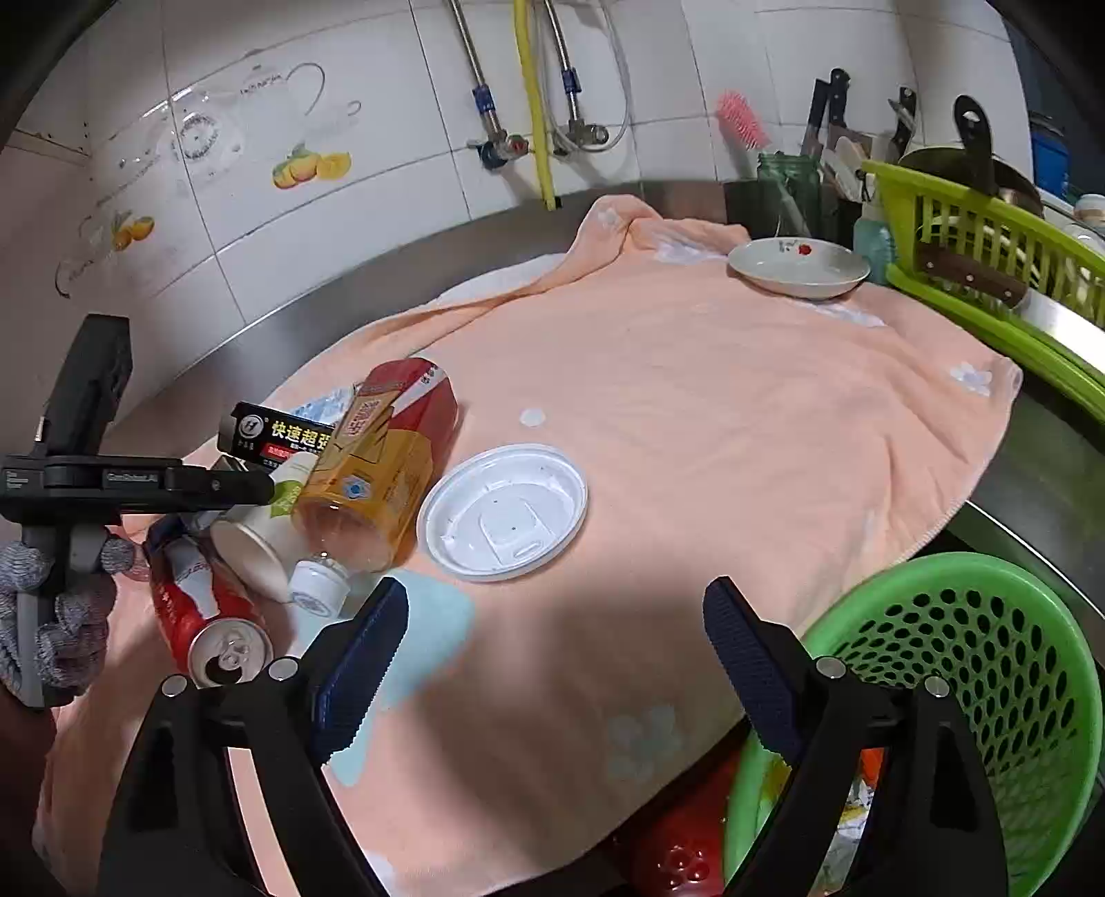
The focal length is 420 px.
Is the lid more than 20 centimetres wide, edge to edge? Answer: Nope.
